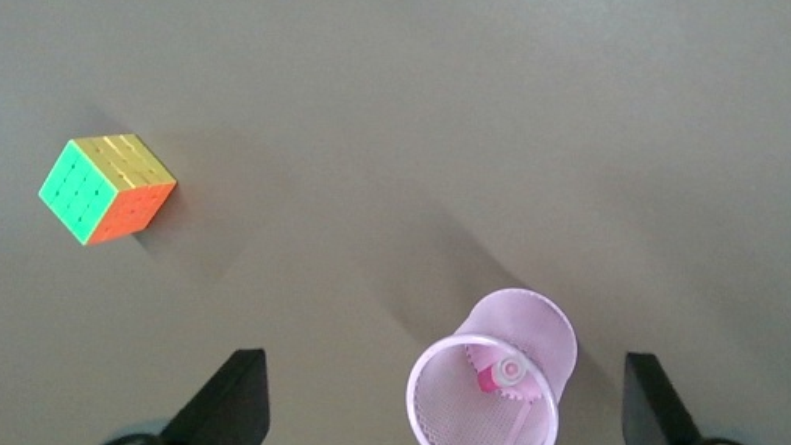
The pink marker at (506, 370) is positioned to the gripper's right.
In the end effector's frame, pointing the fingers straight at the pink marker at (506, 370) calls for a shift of 0.026 metres to the right and 0.110 metres down.
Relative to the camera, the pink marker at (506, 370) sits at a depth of 0.428 metres.
